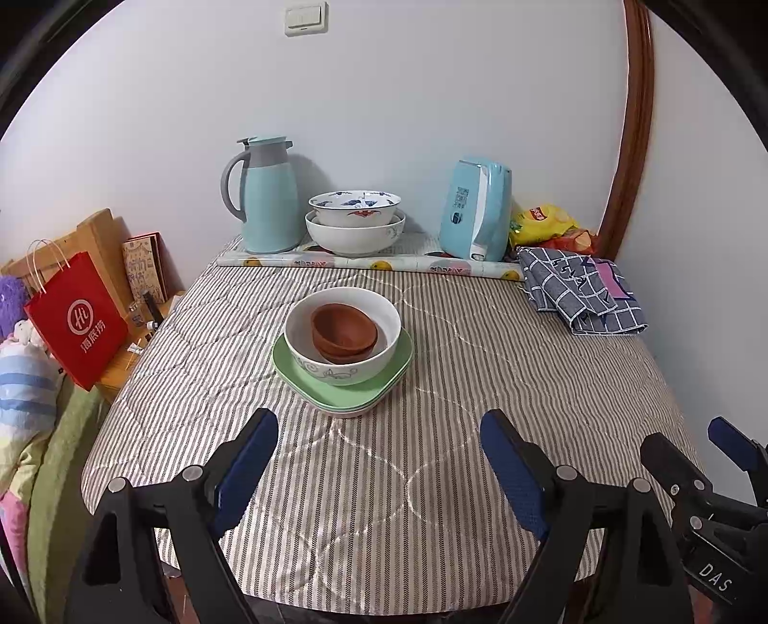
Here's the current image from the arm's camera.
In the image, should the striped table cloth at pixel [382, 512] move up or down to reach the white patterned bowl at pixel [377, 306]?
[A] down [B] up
B
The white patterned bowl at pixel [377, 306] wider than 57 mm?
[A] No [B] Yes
B
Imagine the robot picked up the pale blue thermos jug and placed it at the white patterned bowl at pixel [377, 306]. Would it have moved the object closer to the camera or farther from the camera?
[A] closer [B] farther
A
